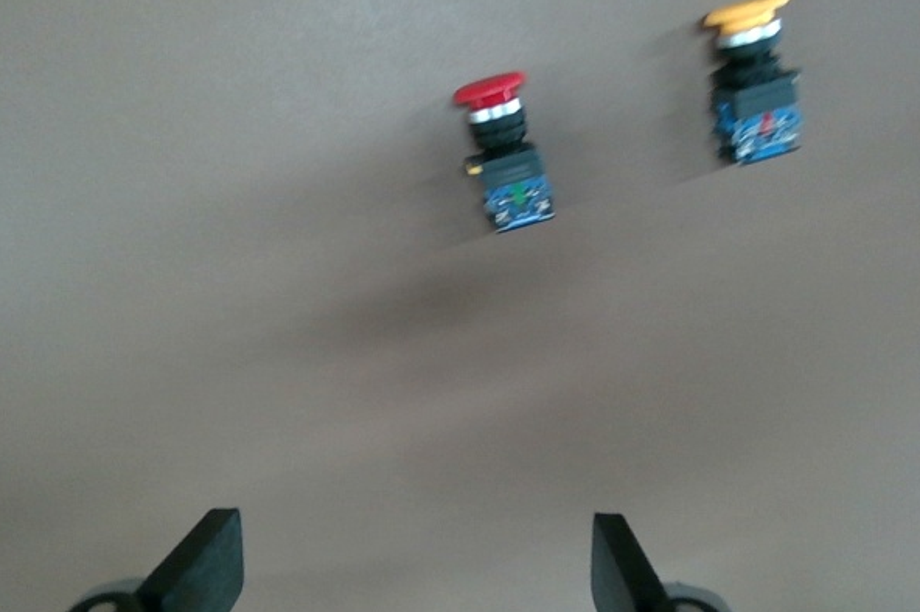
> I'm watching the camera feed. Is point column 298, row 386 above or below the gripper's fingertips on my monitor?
above
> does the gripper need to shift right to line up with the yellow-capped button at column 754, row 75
yes
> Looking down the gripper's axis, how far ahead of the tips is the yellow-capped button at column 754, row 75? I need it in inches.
6.5 inches
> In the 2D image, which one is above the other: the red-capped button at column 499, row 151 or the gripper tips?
the red-capped button at column 499, row 151
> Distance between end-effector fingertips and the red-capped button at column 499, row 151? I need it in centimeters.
21.4 centimeters
